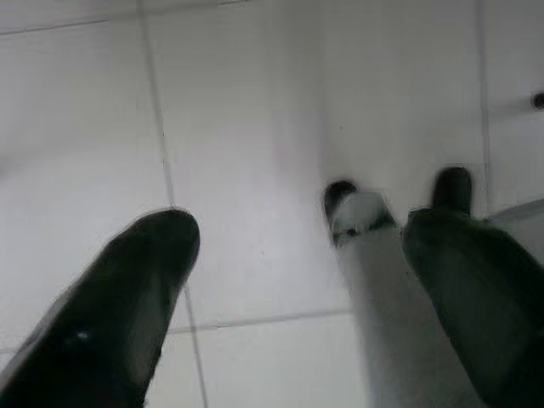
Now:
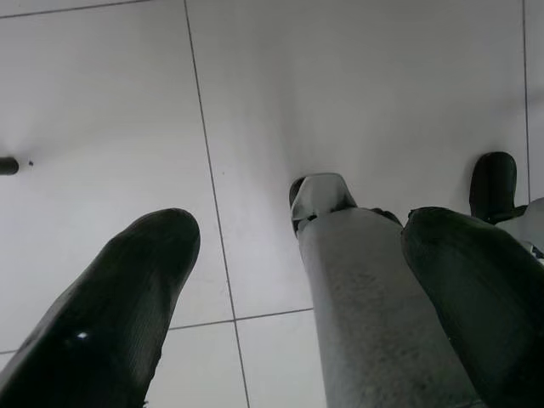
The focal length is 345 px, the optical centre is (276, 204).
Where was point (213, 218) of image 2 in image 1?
hidden
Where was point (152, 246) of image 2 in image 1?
on the gripper
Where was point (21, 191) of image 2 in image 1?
out of view
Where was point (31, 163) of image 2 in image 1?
out of view
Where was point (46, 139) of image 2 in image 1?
out of view
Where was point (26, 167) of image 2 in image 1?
out of view
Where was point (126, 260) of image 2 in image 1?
on the gripper
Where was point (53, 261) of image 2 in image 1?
out of view
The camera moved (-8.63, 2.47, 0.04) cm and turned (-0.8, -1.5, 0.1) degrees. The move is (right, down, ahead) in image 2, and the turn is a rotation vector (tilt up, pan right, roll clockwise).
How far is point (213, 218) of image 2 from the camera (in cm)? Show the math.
Match in image 1: hidden, so can't triangulate
Depth by eye ≈ 59.7 cm
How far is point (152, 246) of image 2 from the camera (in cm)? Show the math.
Match in image 1: it moves with the camera, so can't triangulate
Depth by eye ≈ 7.6 cm
